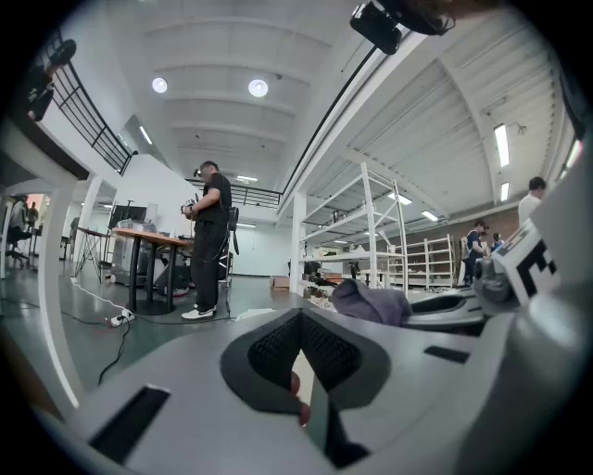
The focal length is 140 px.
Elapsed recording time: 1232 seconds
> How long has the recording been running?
1232 seconds
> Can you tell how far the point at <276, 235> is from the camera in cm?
635 centimeters.
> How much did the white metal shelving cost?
Can't tell from the photo.
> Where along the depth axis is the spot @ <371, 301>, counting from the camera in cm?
13 centimeters.
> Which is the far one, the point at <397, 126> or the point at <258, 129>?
The point at <258, 129>.
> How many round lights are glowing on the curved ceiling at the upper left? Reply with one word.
Two
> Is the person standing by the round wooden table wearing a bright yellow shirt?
No, that person is dressed in black.
